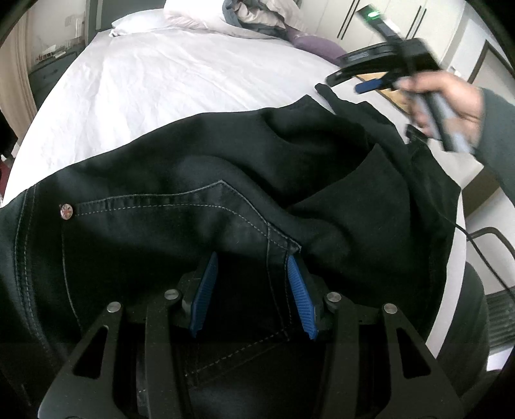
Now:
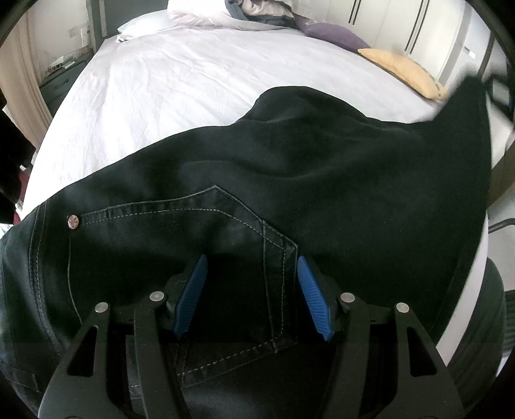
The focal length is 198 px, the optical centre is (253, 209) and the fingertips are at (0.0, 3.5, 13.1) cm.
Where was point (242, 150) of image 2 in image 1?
[246, 146]
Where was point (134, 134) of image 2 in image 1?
[130, 126]
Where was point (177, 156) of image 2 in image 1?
[181, 147]
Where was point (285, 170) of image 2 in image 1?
[287, 171]
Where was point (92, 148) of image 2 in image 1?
[85, 135]
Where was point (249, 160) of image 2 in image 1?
[252, 157]
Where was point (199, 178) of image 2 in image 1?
[204, 171]
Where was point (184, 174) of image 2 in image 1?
[189, 167]
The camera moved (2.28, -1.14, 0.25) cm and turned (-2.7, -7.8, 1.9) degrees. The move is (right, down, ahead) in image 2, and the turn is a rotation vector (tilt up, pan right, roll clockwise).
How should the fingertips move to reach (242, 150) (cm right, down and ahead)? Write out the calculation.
Same point in image 1: (246, 146)
Lens distortion: small
Without the rotation = (246, 146) rotated by (2.7, 7.8, -1.9) degrees = (271, 135)
Shift in x = 271 - 242 = 29 px
Pixels from centre = 271 - 253 = 18 px
Depth = (focal length * move right - pixels from centre * move ahead) / shift = (198 * 2.28 - 18 * 0.25) / 29 = (451.44 - 4.5) / 29 = 446.94 / 29 = 15.4 cm
Right of the camera = (x - centre x) * depth / focal length = (242 - 253) * 15.4 / 198 = -0.9 cm
Down from the camera = (y - centre y) * depth / focal length = (150 - 209) * 15.4 / 198 = -4.6 cm
Offset = (right, down, depth) - fingertips = (-0.9, -4.6, 15.4) - (0.0, 3.5, 13.1) = (-0.9, -8.1, 2.3) cm
Between the fingers? no
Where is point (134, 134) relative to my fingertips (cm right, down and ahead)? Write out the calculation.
Same point in image 1: (130, 126)
Lens distortion: significant, but it mostly cancels in the depth
Without the rotation = (130, 126) rotated by (2.7, 7.8, -1.9) degrees = (160, 125)
Shift in x = 160 - 134 = 26 px
Pixels from centre = 160 - 253 = -93 px
Depth = (focal length * move right - pixels from centre * move ahead) / shift = (198 * 2.28 - (-93) * 0.25) / 26 = (451.44 - (-23.25)) / 26 = 474.69 / 26 = 18.3 cm
Right of the camera ≈ -13.6 cm
Down from the camera ≈ -8.4 cm
Offset = (right, down, depth) - fingertips = (-13.6, -8.4, 18.3) - (0.0, 3.5, 13.1) = (-13.6, -11.9, 5.2) cm
Between the fingers? no
